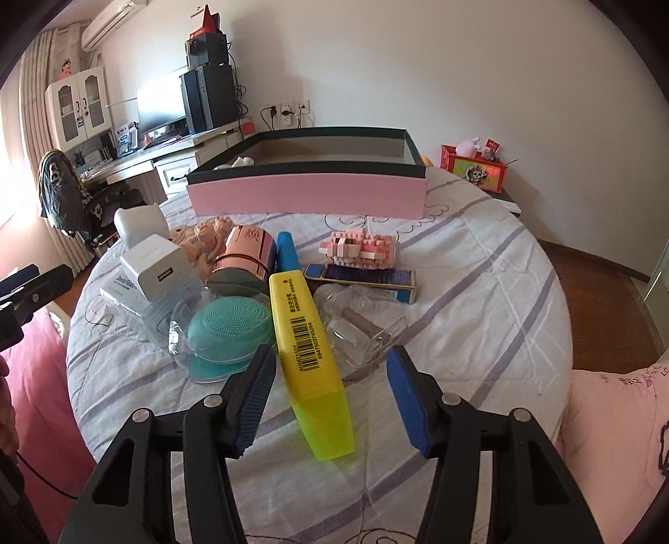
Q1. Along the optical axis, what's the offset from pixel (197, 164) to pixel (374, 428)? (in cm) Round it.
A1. -85 centimetres

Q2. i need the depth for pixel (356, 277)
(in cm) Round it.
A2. 17 centimetres

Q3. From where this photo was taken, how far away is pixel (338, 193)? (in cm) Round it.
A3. 25 centimetres

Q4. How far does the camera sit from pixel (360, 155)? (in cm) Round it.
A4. 42 centimetres

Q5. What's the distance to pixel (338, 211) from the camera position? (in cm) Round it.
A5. 27 centimetres

